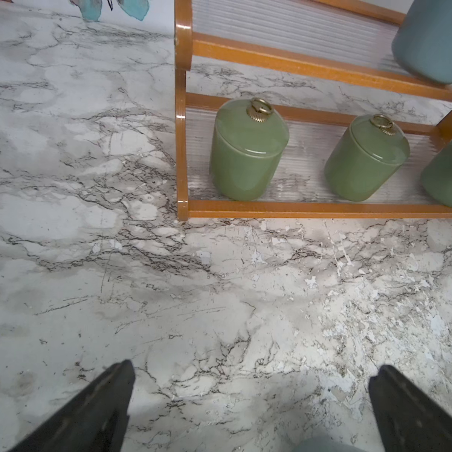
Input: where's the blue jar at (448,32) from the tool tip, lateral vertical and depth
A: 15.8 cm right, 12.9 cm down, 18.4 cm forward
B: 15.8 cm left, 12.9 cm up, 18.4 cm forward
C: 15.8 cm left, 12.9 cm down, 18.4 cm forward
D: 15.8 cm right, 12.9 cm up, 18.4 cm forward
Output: D: 15.8 cm right, 12.9 cm up, 18.4 cm forward
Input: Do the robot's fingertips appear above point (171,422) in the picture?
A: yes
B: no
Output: A: yes
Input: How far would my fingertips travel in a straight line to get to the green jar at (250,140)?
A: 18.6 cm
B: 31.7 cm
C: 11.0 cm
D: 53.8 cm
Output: A: 18.6 cm
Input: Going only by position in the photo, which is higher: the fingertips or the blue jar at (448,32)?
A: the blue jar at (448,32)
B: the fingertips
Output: A: the blue jar at (448,32)
